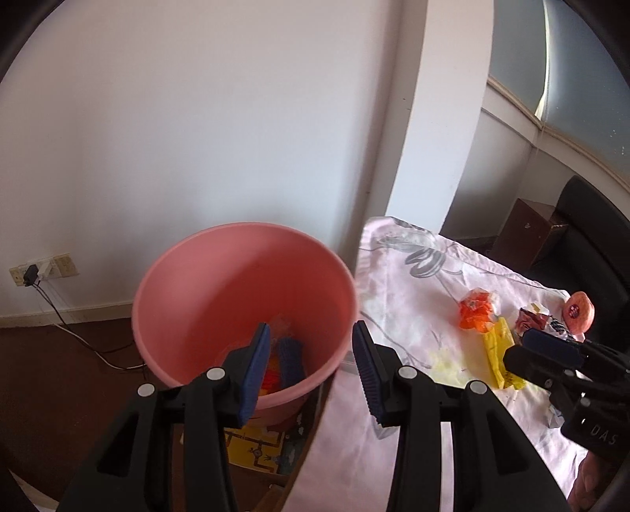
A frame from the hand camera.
Distance of the smooth pink bucket at (244, 299) from the lens? (in cm) Round it.
Answer:
about 35 centimeters
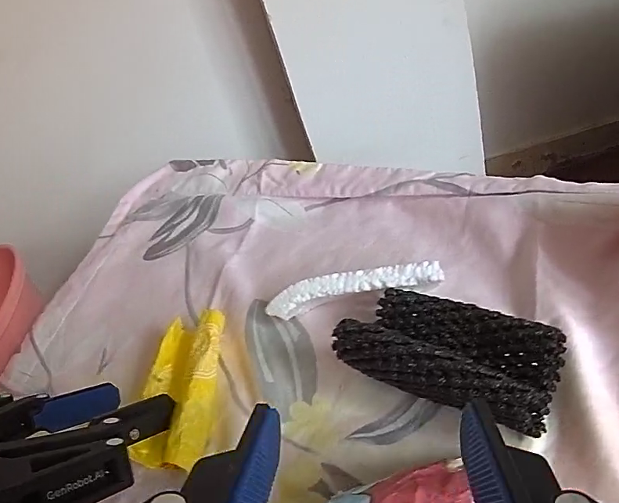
Distance of the surface at (246, 139) from the lens? (in cm) Round it.
Answer:
about 79 centimeters
